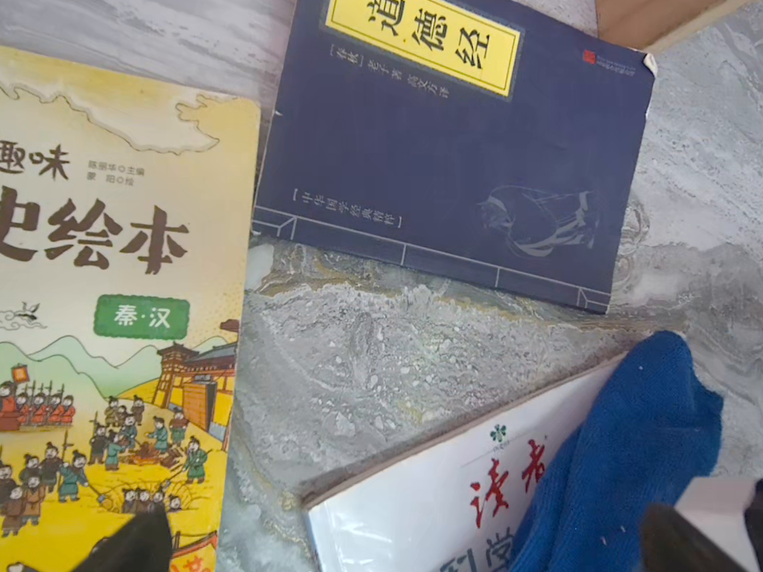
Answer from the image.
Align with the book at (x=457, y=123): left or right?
right
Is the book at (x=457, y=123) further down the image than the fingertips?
no
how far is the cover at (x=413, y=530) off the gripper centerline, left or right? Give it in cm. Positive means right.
+0.3
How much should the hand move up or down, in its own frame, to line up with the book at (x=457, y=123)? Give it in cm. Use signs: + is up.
+3.7
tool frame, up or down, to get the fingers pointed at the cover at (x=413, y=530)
down
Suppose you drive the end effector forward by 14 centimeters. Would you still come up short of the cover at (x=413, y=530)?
no
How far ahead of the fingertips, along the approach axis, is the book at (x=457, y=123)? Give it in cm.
16.8
